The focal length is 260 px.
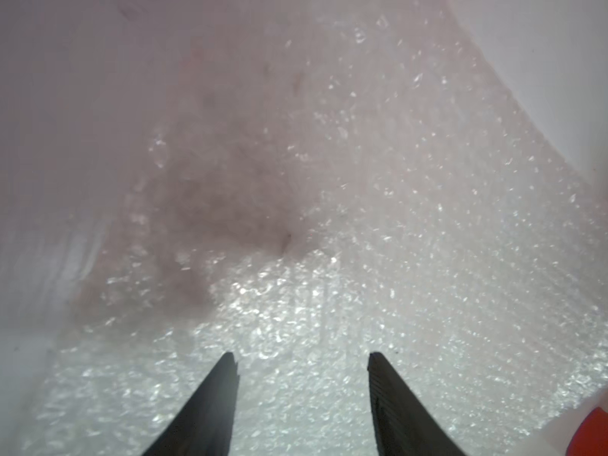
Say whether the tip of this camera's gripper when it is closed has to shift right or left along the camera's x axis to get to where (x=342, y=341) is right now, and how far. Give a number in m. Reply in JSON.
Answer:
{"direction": "right", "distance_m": 0.024}

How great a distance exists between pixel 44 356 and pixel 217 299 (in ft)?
0.198

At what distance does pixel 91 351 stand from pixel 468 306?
226mm

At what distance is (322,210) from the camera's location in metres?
0.120

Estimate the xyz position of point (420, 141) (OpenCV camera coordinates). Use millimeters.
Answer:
(60, -42, 132)

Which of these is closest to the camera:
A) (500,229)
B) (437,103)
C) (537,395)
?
(437,103)

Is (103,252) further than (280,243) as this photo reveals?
No

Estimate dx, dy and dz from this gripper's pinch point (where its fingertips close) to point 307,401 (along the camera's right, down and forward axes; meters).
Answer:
(0.004, 0.047, 0.056)

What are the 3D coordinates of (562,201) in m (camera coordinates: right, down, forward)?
(0.210, -0.020, 0.210)

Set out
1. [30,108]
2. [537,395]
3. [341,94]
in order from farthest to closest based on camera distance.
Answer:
1. [537,395]
2. [341,94]
3. [30,108]

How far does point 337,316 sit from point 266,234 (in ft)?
0.210

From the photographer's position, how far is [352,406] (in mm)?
171

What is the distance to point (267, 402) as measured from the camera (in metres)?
0.140

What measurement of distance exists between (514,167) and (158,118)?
8.16 inches

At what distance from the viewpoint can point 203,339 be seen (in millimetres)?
114

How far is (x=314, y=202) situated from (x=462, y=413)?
25.5 cm

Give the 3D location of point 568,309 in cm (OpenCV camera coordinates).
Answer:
(28.4, 8.2, 27.9)

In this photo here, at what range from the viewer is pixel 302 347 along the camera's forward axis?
0.456 ft

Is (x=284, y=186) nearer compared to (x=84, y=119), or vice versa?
(x=84, y=119)

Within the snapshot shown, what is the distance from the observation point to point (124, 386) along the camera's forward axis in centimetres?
10.5

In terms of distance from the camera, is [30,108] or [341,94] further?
[341,94]

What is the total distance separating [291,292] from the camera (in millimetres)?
126

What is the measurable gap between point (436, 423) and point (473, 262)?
14.5 cm

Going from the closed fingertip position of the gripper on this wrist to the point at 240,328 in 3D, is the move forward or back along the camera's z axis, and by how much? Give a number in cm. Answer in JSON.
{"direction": "forward", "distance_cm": 2.4}

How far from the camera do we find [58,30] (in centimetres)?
6.9

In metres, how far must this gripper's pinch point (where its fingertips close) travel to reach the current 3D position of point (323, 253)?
0.050
